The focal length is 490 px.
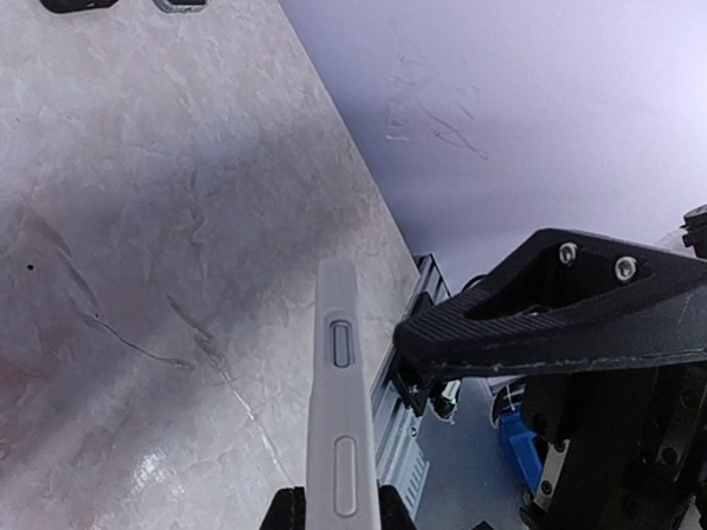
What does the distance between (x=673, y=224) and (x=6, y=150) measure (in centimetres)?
80.1

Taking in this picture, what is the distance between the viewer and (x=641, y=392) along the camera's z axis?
0.408ft

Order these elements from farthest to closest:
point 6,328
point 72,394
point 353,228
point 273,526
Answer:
1. point 353,228
2. point 72,394
3. point 6,328
4. point 273,526

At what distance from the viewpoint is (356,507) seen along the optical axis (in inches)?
2.81

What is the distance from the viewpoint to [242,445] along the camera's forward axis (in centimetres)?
28.7

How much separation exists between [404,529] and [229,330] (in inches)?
10.21

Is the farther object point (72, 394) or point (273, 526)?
point (72, 394)

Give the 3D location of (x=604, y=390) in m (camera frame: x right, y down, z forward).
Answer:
(0.080, 0.039, 0.137)

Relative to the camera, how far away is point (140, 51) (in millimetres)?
324

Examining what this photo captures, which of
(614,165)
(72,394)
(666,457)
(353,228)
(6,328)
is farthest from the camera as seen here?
(614,165)

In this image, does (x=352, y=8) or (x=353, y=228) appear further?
(x=352, y=8)

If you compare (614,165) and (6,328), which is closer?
(6,328)

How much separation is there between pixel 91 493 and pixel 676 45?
0.797 m

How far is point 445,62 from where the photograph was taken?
64.7 centimetres

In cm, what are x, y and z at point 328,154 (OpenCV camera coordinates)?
(-2.9, -13.1, 56.4)

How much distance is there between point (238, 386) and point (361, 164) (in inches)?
16.35

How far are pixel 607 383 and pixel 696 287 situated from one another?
0.176 ft

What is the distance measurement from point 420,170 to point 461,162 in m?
0.064

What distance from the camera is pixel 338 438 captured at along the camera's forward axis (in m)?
0.085

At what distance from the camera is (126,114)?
292mm

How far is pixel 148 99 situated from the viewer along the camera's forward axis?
0.317 meters

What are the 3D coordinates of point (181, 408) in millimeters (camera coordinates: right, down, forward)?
(-97, 82, 257)

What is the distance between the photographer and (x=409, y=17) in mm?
633
